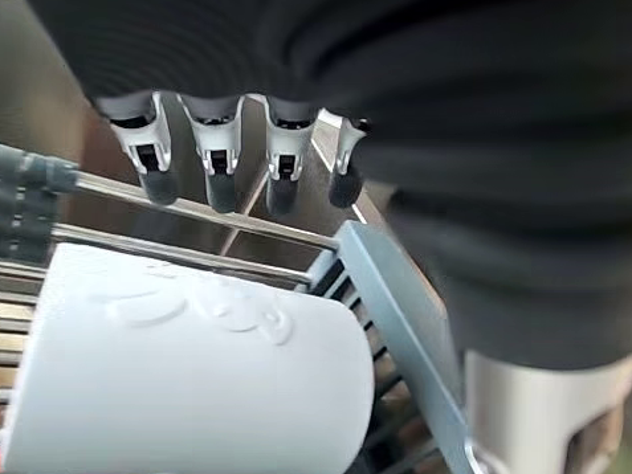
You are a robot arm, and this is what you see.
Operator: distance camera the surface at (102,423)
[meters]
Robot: around 0.106 m
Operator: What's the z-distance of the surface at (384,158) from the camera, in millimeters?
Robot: around 66 mm
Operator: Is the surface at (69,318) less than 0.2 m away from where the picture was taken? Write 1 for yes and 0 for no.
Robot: 1
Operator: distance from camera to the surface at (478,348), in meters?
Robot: around 0.075 m
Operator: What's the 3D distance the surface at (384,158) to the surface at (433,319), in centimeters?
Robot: around 15.4 cm
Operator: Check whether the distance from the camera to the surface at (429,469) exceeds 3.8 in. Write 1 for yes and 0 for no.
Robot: 1
